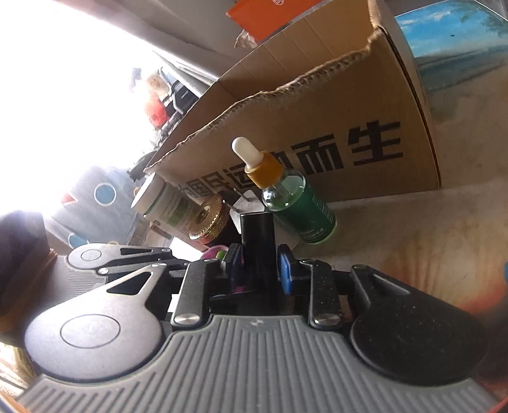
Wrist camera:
1. Estimate the distance from the camera to the cardboard box at (344, 115). Tell me briefly.
That's 12.9 centimeters.
2. Range to the dropper bottle? Tell me briefly.
Estimated at 17.3 centimeters.
3. How wide does the hand have to open to take the dropper bottle? Tell me briefly.
I'd put it at 3.6 centimeters.
